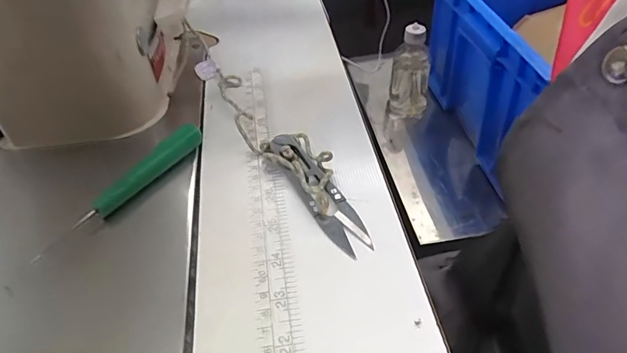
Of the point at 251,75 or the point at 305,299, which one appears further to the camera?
the point at 251,75

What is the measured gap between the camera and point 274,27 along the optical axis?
47.1cm

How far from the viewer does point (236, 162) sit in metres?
0.32

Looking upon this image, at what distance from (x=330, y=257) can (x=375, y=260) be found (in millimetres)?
25

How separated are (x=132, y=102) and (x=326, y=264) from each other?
205mm

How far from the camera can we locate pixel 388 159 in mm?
702

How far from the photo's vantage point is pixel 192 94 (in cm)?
38.9

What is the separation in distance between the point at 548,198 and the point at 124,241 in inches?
9.36

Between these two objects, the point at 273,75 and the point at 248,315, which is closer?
the point at 248,315

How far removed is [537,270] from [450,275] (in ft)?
0.76

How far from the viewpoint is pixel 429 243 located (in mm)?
586

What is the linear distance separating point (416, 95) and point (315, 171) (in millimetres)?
504

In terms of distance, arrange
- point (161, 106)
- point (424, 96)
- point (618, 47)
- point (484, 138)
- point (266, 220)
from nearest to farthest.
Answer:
point (618, 47)
point (266, 220)
point (161, 106)
point (484, 138)
point (424, 96)

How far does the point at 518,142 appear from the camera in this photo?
0.23 m

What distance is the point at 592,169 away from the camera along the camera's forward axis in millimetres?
197

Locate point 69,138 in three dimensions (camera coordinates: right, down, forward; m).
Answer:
(-0.182, -0.028, 0.347)

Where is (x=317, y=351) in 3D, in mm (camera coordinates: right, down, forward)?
(2, 83, 221)

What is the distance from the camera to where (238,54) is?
42.3 centimetres

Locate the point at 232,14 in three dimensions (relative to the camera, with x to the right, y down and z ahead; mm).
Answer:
(-86, -171, 494)

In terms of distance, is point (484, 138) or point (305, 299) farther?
point (484, 138)

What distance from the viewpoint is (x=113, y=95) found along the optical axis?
34.3 cm

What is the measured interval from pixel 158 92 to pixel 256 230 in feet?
0.53

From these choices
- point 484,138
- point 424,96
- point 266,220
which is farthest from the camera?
point 424,96
